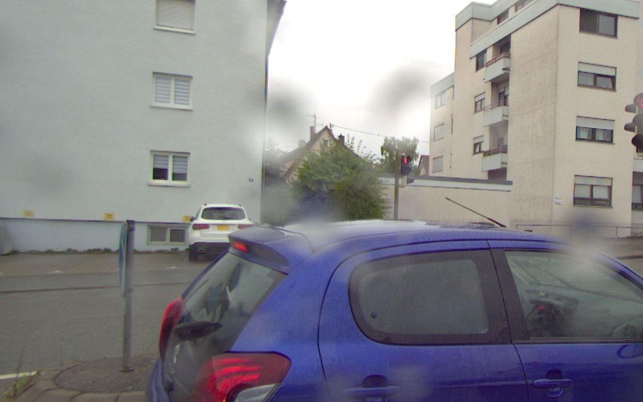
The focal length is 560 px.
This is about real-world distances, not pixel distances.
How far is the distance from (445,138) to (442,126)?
4.38ft

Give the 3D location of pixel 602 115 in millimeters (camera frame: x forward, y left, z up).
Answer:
(28333, -15067, 4480)

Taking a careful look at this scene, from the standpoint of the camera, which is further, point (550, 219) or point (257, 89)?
point (550, 219)

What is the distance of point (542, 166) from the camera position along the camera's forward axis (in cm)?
2848

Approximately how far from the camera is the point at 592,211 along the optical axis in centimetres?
2810

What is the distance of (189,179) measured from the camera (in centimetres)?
2105

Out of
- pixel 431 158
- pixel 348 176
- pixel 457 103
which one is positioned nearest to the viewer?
pixel 348 176

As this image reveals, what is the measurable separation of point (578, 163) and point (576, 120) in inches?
85.3

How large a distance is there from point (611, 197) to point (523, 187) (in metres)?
4.76

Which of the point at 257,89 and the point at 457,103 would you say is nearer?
the point at 257,89

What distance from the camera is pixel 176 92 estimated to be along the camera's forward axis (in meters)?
21.3

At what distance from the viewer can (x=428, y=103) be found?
51432 mm

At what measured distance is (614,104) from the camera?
93.8 feet

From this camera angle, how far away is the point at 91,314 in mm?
20317

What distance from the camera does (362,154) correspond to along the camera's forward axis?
18.3m

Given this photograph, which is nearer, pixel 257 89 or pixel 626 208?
pixel 257 89

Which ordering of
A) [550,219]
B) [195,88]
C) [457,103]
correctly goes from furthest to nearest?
[457,103] → [550,219] → [195,88]

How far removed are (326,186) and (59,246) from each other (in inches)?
366

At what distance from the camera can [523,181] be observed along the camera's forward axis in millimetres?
30349

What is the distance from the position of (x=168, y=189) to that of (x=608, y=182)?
22.0 meters

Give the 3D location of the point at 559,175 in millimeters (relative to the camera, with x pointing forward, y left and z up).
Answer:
(27820, -12392, 1301)

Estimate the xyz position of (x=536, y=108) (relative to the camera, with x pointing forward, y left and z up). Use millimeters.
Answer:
(29262, -11671, 4869)

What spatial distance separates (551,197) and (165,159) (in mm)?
18584
